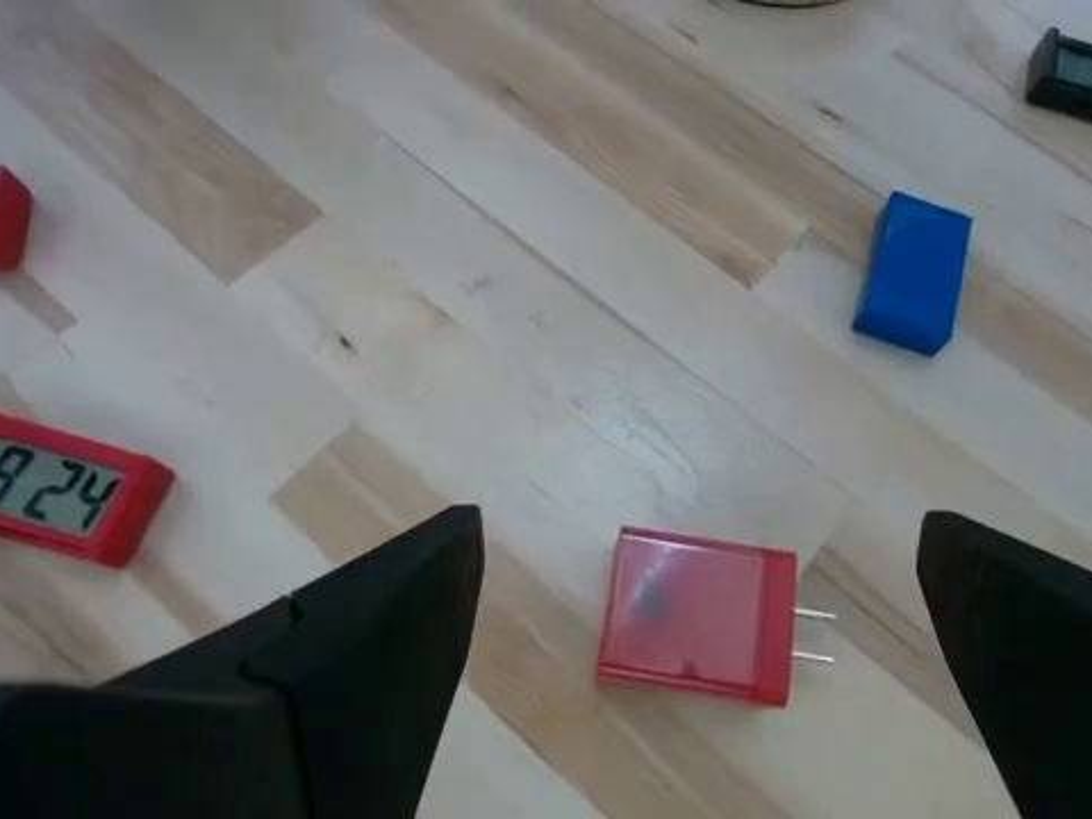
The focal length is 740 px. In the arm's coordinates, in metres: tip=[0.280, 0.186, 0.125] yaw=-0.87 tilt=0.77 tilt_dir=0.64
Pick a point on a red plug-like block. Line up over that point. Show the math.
Red plug-like block: at (695, 615)
Spot straight below the gripper: (647, 633)
Error right in the picture ≈ 0.014 m
Error up in the picture ≈ 0.005 m
Picture right, in the arm's axes = (cos(yaw), sin(yaw)) = (cos(-0.87), sin(-0.87)) = (0.645, -0.764)
Picture up, in the arm's axes = (-sin(yaw), cos(yaw)) = (0.764, 0.645)
Move = error right × picture right + error up × picture up = 0.014 × (0.645, -0.764) + 0.005 × (0.764, 0.645) = (0.013, -0.007) m
Target = tip + move = (0.280, 0.186) + (0.013, -0.007) = (0.293, 0.179) m
Distance to move = √(0.013² + (-0.007)²) = 0.015 m
Lined up before moving (within 0.02 m)? 0.015 < 0.02, so yes
